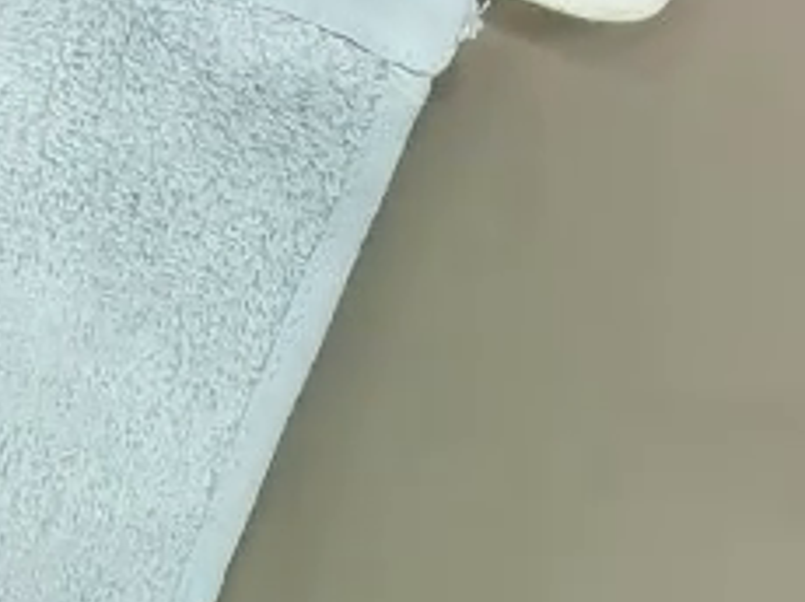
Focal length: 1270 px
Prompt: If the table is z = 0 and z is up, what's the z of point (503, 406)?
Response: It's 0.0 centimeters up.

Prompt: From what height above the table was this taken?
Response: It's 20.9 centimeters up.

